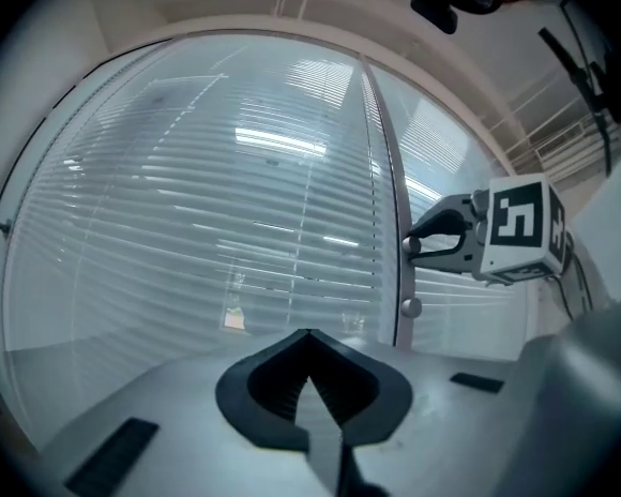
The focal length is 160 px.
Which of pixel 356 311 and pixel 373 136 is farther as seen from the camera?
pixel 373 136

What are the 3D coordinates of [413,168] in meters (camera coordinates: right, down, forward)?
(0.260, -0.200, 0.343)

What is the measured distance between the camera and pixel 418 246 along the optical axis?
234mm

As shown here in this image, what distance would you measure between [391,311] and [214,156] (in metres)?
0.383

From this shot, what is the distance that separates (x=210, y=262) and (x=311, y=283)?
0.448 feet

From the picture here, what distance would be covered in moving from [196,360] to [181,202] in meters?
0.219

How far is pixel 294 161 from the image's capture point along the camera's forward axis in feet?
0.846

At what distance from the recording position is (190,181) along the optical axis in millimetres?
206

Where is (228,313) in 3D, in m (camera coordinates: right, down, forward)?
(-0.102, 0.081, 0.181)

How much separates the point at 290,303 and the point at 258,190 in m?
0.171

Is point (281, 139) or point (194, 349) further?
point (281, 139)

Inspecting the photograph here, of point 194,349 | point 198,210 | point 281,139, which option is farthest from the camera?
point 281,139

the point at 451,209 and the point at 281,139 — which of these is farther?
the point at 281,139

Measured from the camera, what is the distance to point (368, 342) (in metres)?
0.215

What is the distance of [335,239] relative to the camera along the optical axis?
240mm

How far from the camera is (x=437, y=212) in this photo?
0.195 m

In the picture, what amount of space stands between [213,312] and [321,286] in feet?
0.478

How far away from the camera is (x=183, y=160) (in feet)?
0.690

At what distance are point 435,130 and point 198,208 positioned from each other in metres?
0.849

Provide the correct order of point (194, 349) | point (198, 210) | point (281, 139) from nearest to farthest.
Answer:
point (194, 349) → point (198, 210) → point (281, 139)

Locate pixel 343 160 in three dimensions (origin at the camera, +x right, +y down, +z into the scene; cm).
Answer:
(6.3, -17.0, 28.5)

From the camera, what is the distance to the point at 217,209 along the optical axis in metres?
0.208

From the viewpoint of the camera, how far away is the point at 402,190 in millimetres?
282
